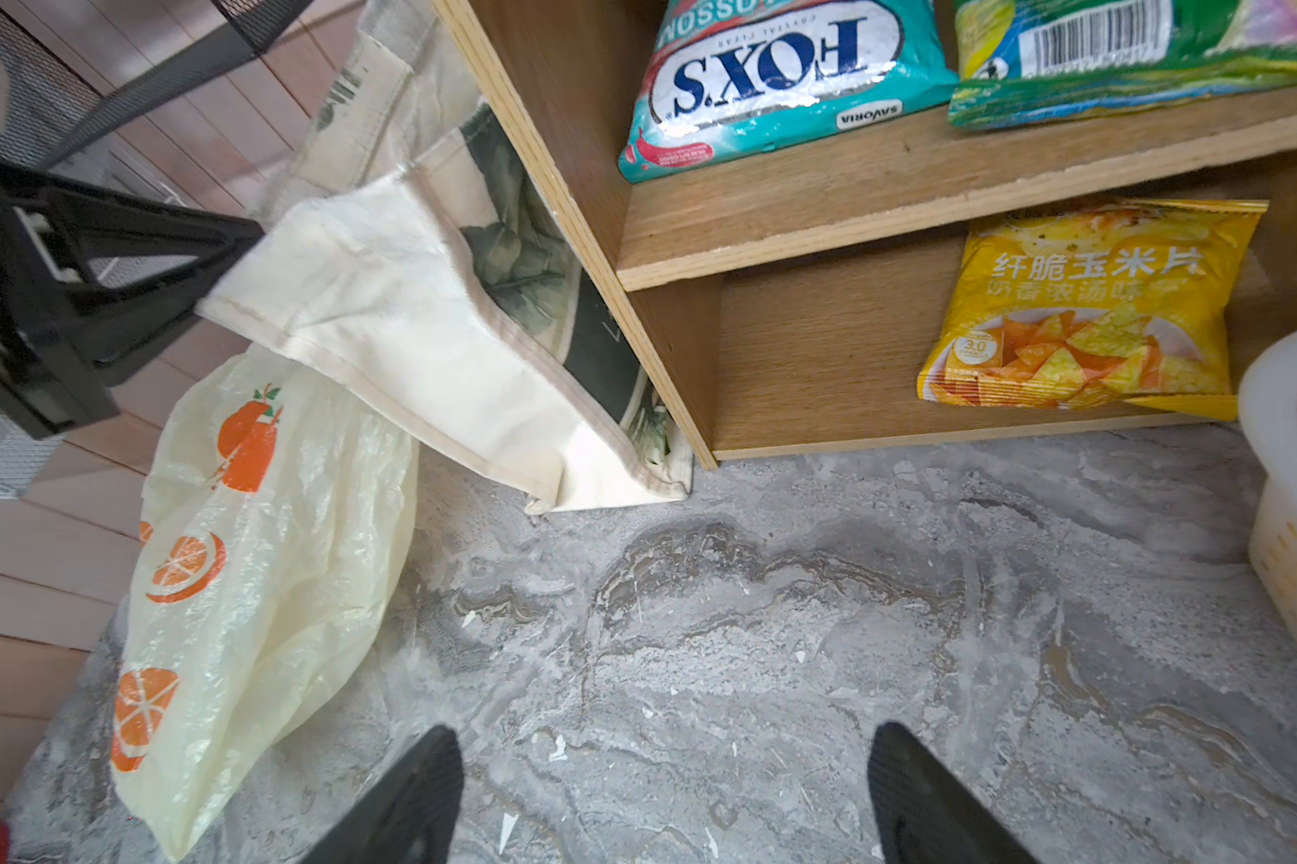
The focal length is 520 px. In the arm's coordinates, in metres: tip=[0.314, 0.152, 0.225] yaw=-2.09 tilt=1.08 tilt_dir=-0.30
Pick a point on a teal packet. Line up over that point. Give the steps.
Teal packet: at (783, 79)
Going straight down, the gripper lands at: (816, 789)
Error right in the picture ~ 0.052 m, ignoring height (the point only appears left of the landing spot because of the viewpoint)
Error up in the picture ~ 0.212 m
Picture right, in the arm's axes = (cos(yaw), sin(yaw)) = (cos(-2.09), sin(-2.09)) = (-0.496, -0.868)
Picture up, in the arm's axes = (-sin(yaw), cos(yaw)) = (0.868, -0.496)
Move = error right * picture right + error up * picture up = 0.052 * (-0.496, -0.868) + 0.212 * (0.868, -0.496) = (0.158, -0.150) m
New position = tip + move = (0.314, 0.152) + (0.158, -0.150) = (0.472, 0.002) m
Length of the move = sqrt(0.158**2 + (-0.150)**2) = 0.218 m
Lined up already (within 0.02 m)? 0.218 >= 0.02, so no
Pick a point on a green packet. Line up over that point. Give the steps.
Green packet: at (1162, 49)
Going straight down, the gripper lands at: (816, 789)
Error right in the picture ~ 0.151 m
Error up in the picture ~ 0.161 m
Picture right, in the arm's axes = (cos(yaw), sin(yaw)) = (cos(-2.09), sin(-2.09)) = (-0.496, -0.868)
Picture up, in the arm's axes = (-sin(yaw), cos(yaw)) = (0.868, -0.496)
Move = error right * picture right + error up * picture up = 0.151 * (-0.496, -0.868) + 0.161 * (0.868, -0.496) = (0.065, -0.211) m
New position = tip + move = (0.314, 0.152) + (0.065, -0.211) = (0.379, -0.059) m
Length of the move = sqrt(0.065**2 + (-0.211)**2) = 0.221 m
Lined up already (within 0.02 m)? 0.221 >= 0.02, so no
